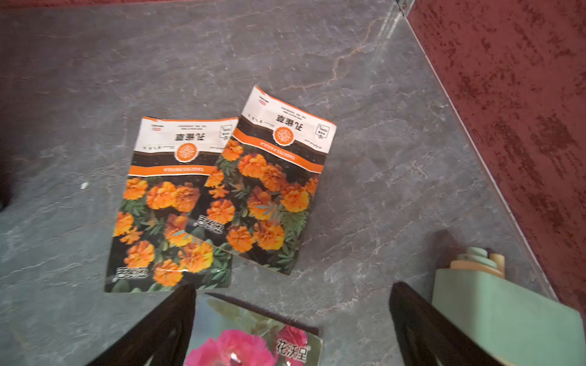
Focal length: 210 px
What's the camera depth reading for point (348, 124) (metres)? Depth: 0.261 meters.
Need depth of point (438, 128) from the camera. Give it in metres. Close to 0.263 meters.
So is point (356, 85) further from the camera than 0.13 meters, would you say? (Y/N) Y
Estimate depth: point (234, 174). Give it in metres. It's roughly 0.219 meters from the lens.
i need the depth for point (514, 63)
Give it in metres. Looks like 0.248 meters.
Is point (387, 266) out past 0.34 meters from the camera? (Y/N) N
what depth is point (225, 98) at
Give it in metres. Close to 0.265 meters.
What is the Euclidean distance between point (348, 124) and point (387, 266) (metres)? 0.157 meters or so.
